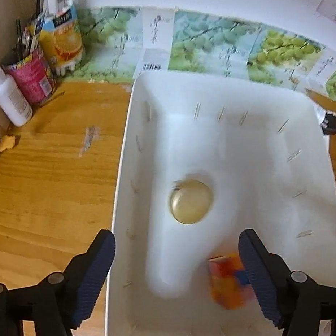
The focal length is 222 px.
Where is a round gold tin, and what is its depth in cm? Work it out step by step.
Pixel: (191, 201)
Opposite edges: (179, 222), (200, 182)
Span in pixels = sqrt((200 - 179)^2 + (222 - 182)^2) = 45 px
True span ≈ 5.7 cm
Distance = focal length * true span / span in pixels = 222 * 5.7 / 45 = 28.1 cm
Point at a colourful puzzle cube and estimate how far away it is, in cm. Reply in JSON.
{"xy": [227, 284], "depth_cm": 19.1}
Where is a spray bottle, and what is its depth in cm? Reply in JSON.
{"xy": [10, 98], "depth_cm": 25.1}
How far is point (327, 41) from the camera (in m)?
0.298
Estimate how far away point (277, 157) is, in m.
0.316
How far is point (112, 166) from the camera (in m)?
0.291
